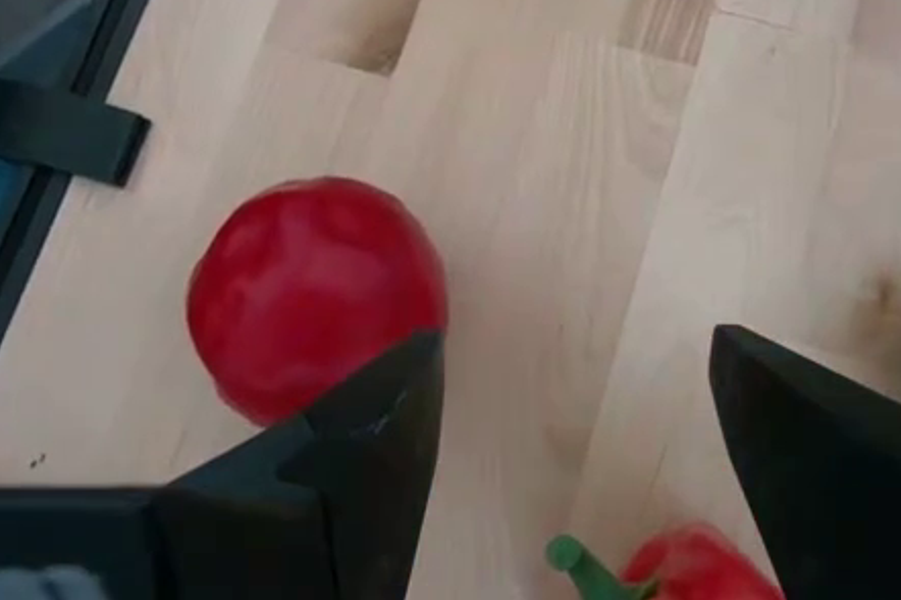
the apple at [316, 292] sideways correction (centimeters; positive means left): 5
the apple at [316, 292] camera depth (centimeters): 15
